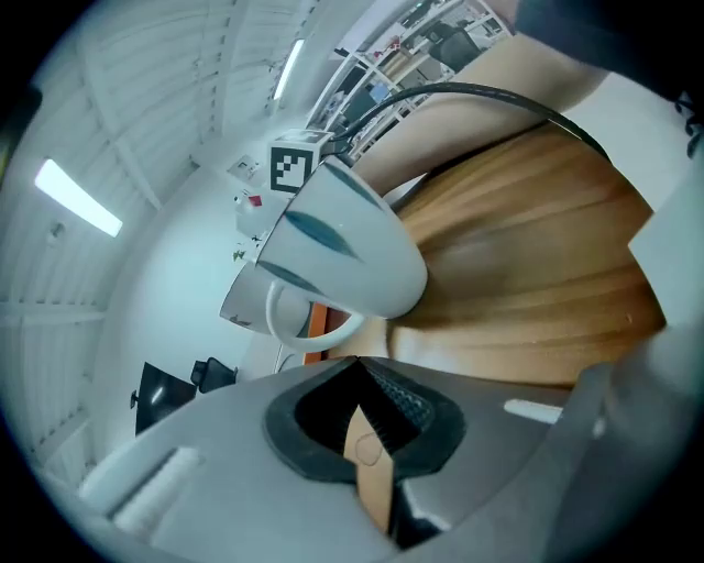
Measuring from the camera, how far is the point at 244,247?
2.194 m

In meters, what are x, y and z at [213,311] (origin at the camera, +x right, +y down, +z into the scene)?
(-1.943, 0.478, 1.869)

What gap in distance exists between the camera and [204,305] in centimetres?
180.1

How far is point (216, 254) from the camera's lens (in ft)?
6.427

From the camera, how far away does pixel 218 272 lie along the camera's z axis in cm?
196.2

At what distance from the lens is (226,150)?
6.420 feet

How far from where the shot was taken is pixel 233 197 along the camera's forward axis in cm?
212.3

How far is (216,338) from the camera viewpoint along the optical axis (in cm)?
182.8

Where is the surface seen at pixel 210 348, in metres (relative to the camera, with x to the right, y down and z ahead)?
(-1.976, 0.974, 1.756)

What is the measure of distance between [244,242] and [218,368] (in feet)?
5.930

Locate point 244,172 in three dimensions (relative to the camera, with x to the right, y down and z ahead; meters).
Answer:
(-1.786, -1.711, 2.143)

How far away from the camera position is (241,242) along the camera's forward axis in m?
2.173

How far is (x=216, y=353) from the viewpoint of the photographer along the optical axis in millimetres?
1782
